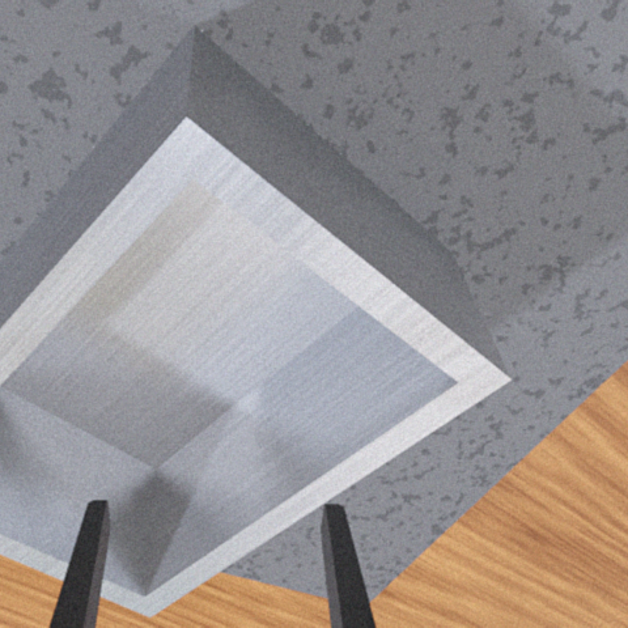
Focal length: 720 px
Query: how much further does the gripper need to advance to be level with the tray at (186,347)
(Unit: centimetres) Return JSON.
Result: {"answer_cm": 6.8}
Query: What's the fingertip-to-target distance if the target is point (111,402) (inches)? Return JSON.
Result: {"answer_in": 3.3}
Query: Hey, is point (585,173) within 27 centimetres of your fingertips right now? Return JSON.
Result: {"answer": true}
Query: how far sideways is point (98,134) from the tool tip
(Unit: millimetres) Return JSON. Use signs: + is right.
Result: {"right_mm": -27}
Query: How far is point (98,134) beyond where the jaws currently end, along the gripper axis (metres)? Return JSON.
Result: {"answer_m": 0.070}
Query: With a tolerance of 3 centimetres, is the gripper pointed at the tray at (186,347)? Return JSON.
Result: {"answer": true}
